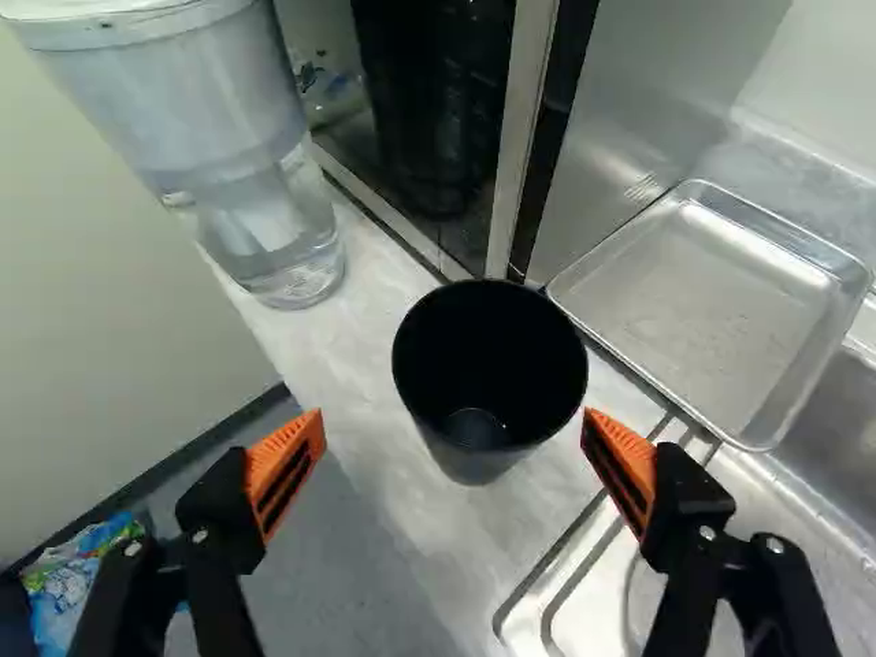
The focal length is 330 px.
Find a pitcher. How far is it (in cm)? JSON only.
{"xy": [185, 103], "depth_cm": 17.6}
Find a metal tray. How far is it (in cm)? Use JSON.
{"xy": [698, 308], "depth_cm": 35.9}
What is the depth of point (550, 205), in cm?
23.6
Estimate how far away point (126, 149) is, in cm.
19.3
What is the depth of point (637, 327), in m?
0.347
